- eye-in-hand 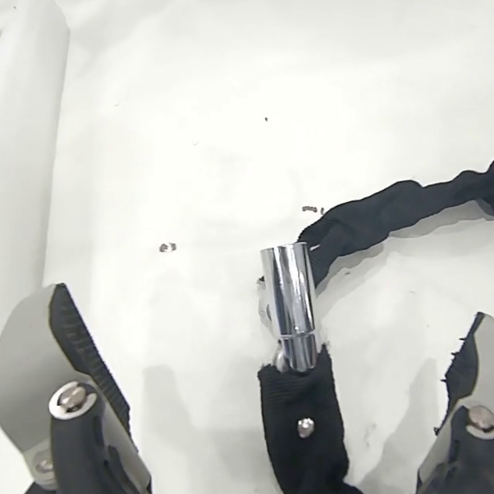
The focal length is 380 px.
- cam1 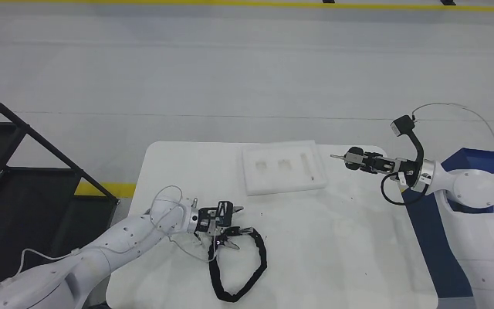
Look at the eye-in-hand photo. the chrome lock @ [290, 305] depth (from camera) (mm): 134
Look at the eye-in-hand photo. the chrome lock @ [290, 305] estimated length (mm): 47
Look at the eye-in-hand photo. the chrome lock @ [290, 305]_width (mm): 18
